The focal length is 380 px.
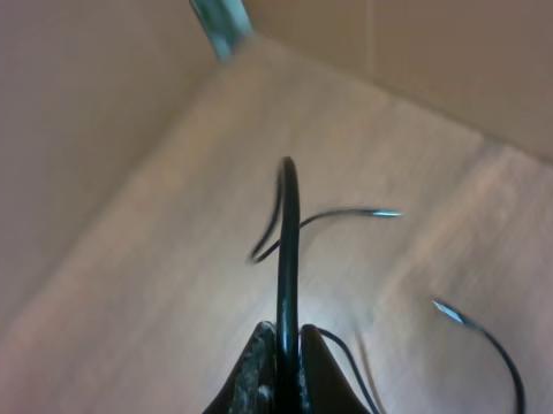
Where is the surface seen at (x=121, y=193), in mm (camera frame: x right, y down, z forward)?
(-216, -19, 533)

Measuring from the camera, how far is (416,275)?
1.314ft

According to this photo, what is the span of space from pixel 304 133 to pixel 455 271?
0.819 ft

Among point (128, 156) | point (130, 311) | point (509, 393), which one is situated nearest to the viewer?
point (509, 393)

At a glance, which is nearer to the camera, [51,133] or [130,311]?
[51,133]

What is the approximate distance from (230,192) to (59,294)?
263 millimetres

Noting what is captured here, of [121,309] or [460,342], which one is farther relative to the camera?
[121,309]

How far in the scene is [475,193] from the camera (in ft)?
1.355

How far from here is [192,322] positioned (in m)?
0.446

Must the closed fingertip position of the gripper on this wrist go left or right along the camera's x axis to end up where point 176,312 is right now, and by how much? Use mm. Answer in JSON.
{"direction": "left", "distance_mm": 124}

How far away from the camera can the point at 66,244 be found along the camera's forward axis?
521 millimetres

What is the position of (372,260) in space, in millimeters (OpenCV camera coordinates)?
(109, 60, 417)

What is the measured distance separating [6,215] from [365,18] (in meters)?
0.462

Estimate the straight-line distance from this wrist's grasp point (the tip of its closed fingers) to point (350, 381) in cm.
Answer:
33.1

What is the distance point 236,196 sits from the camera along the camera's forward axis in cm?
48.7

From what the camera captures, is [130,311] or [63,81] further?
[130,311]

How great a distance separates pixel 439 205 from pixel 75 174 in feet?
1.457

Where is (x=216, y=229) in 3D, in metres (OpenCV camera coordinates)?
(-0.076, 0.028, 0.478)

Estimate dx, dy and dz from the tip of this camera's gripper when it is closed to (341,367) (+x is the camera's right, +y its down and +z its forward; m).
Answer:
(0.064, 0.135, 0.295)

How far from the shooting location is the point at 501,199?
404 millimetres

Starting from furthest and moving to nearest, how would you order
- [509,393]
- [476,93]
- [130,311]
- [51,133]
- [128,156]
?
1. [128,156]
2. [130,311]
3. [51,133]
4. [476,93]
5. [509,393]

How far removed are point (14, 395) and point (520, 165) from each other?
0.663 meters

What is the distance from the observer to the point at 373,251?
420mm

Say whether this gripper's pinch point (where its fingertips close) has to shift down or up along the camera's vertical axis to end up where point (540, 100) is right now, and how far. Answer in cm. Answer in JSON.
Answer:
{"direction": "up", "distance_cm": 13.8}

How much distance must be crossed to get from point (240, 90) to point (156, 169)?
0.542 feet

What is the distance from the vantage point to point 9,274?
1.562 ft

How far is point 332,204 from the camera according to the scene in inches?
17.78
